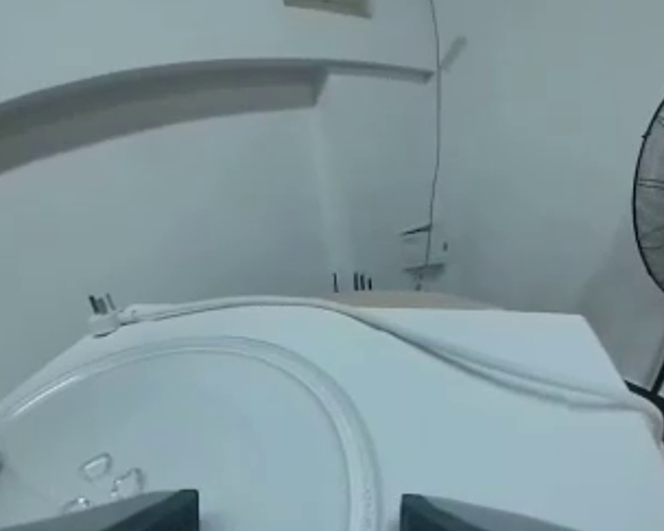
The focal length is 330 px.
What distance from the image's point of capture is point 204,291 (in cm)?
120.3

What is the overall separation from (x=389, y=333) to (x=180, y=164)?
1.095 metres

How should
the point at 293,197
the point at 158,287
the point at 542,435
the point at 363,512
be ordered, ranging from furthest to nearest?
the point at 293,197 → the point at 158,287 → the point at 542,435 → the point at 363,512

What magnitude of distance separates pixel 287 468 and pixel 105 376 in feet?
0.519

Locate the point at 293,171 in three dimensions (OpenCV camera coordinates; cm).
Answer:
(-15.3, -39.1, 136.8)

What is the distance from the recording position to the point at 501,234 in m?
1.552

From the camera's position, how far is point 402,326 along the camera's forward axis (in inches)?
8.74

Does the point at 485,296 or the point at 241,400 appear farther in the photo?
the point at 485,296

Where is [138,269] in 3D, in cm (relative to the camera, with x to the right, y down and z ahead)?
(-65.9, -0.6, 103.0)

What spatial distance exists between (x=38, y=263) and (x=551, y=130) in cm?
197.5

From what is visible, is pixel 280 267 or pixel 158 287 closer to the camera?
pixel 158 287

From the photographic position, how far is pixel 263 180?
1288 millimetres

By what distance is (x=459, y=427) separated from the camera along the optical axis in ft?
0.450

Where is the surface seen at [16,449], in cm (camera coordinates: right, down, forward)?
(-16.7, 8.9, 11.1)

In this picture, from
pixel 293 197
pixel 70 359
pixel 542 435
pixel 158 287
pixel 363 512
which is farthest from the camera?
pixel 293 197

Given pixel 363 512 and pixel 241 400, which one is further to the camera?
pixel 241 400

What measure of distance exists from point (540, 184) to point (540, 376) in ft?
4.985

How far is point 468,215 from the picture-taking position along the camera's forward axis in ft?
5.422

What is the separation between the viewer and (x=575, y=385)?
0.149m

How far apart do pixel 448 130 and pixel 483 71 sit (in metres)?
0.325

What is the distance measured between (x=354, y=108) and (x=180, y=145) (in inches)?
28.99

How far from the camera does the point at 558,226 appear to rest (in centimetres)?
135.3

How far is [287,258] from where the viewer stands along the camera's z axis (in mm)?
1422
